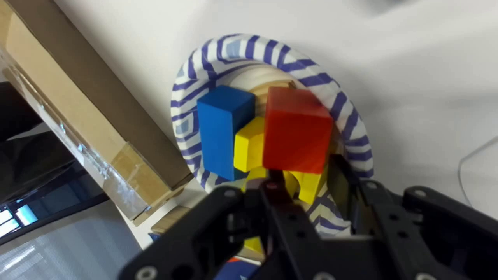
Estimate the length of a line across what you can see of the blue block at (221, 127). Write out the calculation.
Physical size ~ 6.3 cm
Edges: (212, 172), (230, 87)
Size in the image = sqrt((230 - 212)**2 + (172 - 87)**2) = 87 px
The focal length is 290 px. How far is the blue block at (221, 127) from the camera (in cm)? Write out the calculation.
Distance = focal length * physical size / size in the image = 290 * 6.3 / 87 = 21.0 cm
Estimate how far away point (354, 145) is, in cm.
14.4
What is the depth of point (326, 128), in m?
0.139
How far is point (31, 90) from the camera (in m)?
0.288
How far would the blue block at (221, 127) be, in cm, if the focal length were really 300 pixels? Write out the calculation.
Distance = focal length * physical size / size in the image = 300 * 6.3 / 87 = 21.7 cm
